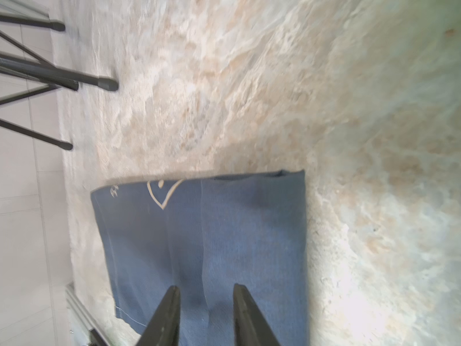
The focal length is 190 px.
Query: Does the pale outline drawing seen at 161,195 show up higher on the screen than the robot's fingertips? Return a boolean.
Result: true
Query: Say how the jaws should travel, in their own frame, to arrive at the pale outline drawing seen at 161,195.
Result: left by 0.062 m, then down by 0.042 m, then forward by 0.156 m
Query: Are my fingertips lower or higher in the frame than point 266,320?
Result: higher
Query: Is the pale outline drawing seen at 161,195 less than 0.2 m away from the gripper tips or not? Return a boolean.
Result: true
